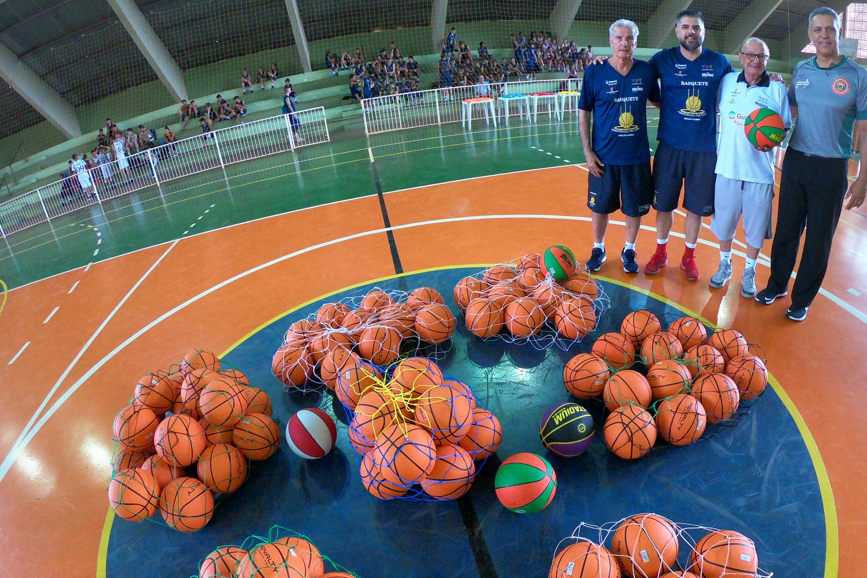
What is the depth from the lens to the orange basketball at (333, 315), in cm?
568.8
